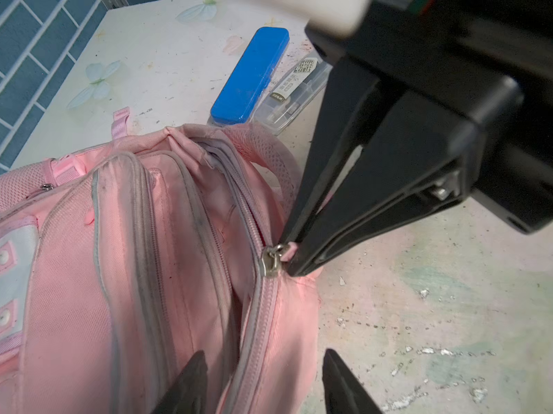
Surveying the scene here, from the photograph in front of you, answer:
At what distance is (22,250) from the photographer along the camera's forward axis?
0.20 metres

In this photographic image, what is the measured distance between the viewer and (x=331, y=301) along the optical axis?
0.20m

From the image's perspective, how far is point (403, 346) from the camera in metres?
0.18

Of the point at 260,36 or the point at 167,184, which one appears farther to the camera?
the point at 260,36

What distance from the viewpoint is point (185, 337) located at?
134 mm

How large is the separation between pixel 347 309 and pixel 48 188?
1.074 ft

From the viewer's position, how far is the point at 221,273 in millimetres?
140

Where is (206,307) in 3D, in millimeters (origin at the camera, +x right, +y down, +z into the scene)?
(-43, 58, 136)

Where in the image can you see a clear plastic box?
(299, 92)

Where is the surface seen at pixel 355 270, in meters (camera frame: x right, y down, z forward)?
(0.069, 0.054, 0.208)

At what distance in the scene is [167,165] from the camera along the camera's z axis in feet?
0.63

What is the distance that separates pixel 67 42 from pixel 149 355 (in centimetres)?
62.3

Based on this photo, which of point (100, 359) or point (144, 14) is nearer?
point (100, 359)

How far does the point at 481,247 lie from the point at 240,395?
0.717ft

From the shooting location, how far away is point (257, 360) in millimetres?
94

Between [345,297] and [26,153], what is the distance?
1.722 feet

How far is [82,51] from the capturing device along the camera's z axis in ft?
1.53
